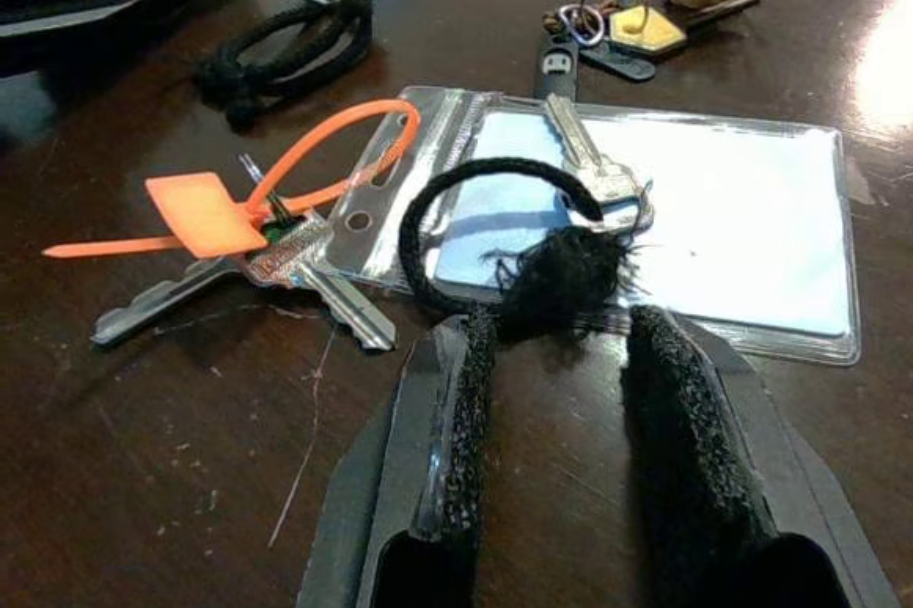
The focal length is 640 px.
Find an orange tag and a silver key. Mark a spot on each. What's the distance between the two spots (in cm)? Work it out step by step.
Orange tag: pixel (197, 208), depth ≈ 12.6 cm
Silver key: pixel (120, 322), depth ≈ 13.2 cm
Gap in the image plane ≈ 3.0 cm
Depth gap = 13.2 − 12.6 = 0.6 cm
Straight-line distance = √(gap in the image plane² + depth gap²) = √(3.0² + 0.6²) = 3.1 cm
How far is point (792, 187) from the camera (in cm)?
14.5
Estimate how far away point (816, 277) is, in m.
0.129
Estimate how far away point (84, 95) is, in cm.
20.1
